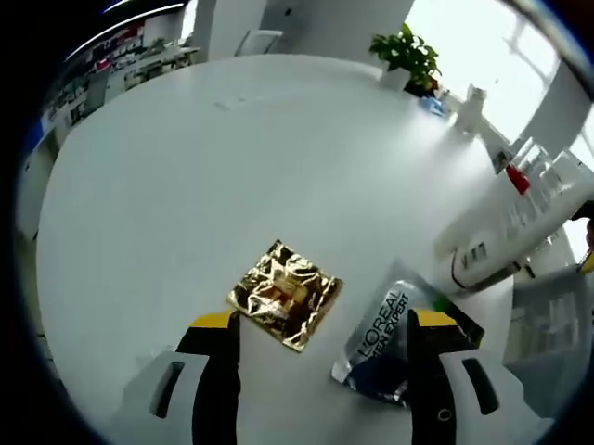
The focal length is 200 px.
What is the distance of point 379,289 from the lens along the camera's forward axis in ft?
0.496

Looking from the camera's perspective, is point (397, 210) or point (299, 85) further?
point (299, 85)

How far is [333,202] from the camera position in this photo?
0.626 ft

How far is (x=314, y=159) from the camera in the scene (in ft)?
0.728

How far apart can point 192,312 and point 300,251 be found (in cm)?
9.6

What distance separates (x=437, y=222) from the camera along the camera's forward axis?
218mm

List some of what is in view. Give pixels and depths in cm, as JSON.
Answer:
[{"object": "white table", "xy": [232, 168], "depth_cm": 18.7}, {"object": "gold foil sachet", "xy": [286, 293], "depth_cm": 13.4}]

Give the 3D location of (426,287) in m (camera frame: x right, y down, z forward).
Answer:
(0.105, 0.057, 0.161)

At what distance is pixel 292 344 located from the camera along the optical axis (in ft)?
0.376

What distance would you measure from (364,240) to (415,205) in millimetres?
102

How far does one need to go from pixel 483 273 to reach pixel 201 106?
44.2cm

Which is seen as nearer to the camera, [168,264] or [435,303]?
[168,264]

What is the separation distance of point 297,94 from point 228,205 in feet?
1.050

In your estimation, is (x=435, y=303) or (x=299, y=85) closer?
(x=435, y=303)

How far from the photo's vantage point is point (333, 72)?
1.899 feet

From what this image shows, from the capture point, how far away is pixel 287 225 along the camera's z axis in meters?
0.165

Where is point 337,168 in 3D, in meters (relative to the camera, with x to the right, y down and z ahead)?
(0.025, -0.070, 0.223)

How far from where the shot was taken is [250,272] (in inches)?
5.34
